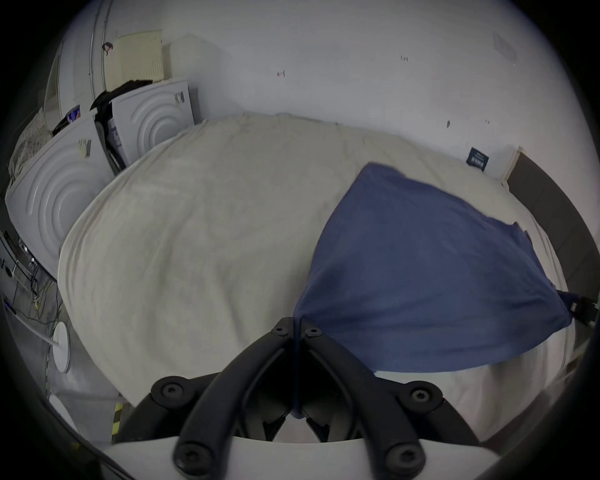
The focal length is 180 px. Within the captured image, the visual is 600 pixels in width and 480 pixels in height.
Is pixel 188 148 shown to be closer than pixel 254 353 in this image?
No

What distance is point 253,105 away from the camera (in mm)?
879

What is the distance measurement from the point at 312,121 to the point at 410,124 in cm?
56.1

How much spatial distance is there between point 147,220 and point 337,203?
356 millimetres

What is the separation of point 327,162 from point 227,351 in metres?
0.41

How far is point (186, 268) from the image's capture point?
7.99 inches

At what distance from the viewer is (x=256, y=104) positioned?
872 mm

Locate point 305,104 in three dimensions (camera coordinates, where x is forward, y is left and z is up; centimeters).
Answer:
(82.5, -2.9, 78.1)

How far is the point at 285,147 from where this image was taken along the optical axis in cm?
45.5

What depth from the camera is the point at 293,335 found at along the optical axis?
3.44 inches

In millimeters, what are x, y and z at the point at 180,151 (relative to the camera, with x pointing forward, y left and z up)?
(466, 405, 304)

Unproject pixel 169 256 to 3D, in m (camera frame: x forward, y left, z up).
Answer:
(0.212, 0.188, -0.023)

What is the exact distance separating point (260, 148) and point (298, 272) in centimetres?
39.3

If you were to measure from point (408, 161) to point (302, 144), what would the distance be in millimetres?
349

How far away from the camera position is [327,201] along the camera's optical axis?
298mm

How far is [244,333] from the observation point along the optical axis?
16.0 cm

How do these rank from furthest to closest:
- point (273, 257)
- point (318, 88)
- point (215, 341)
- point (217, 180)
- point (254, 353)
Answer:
point (318, 88) > point (217, 180) > point (273, 257) > point (215, 341) > point (254, 353)

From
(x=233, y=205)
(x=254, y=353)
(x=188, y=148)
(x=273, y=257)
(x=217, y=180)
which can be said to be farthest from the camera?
(x=188, y=148)

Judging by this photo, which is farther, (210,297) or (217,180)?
(217,180)

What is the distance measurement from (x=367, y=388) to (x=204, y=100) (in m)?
1.50

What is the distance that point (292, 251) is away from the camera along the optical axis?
0.753 ft

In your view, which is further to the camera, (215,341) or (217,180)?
(217,180)

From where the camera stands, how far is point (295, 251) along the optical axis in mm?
229
